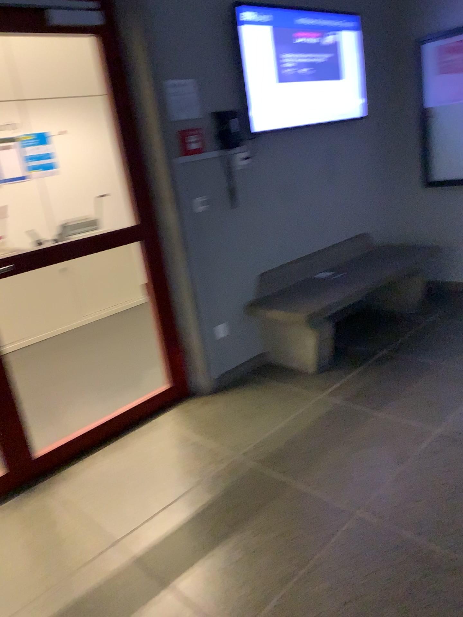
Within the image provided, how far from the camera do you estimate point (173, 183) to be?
289 centimetres

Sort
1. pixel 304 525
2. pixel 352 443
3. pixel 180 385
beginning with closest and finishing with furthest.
pixel 304 525, pixel 352 443, pixel 180 385

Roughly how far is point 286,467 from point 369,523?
490 mm

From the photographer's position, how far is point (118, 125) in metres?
2.74

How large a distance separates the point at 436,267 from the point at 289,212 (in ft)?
4.42

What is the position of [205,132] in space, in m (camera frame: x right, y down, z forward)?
(-0.15, -0.98, 2.96)

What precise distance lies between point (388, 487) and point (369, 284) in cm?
157

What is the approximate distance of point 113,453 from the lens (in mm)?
2676

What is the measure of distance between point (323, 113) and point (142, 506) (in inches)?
109

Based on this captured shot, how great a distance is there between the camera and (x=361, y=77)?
12.4 ft

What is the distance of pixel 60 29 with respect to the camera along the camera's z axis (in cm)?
240

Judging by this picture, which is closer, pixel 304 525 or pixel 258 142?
pixel 304 525

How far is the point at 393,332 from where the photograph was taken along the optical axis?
11.8ft

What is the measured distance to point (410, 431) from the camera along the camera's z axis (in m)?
2.46

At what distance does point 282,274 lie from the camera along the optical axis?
139 inches

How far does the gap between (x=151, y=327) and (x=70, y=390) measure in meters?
0.93

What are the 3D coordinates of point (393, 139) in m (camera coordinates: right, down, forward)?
(1.33, -1.33, 4.20)

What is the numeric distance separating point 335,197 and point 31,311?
111 inches

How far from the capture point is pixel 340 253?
3.94 metres

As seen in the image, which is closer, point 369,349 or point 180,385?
point 180,385

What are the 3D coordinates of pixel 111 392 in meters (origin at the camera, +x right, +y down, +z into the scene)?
(-0.81, 0.62, 3.46)

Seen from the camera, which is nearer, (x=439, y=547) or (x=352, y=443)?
(x=439, y=547)

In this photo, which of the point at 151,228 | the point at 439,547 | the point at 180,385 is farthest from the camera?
the point at 180,385
